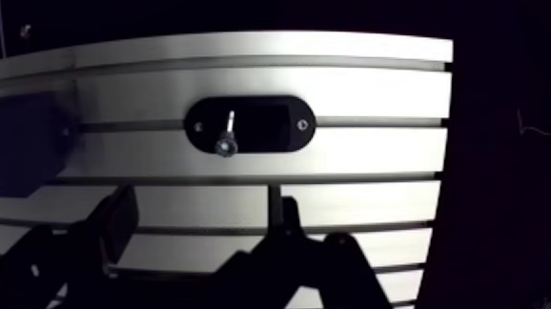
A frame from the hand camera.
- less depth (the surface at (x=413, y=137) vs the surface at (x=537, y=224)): surface at (x=413, y=137)
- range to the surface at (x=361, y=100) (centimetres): 29.4
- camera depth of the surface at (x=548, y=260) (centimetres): 152.0
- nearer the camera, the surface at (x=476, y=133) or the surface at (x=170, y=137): surface at (x=170, y=137)
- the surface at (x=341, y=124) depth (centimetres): 30.6
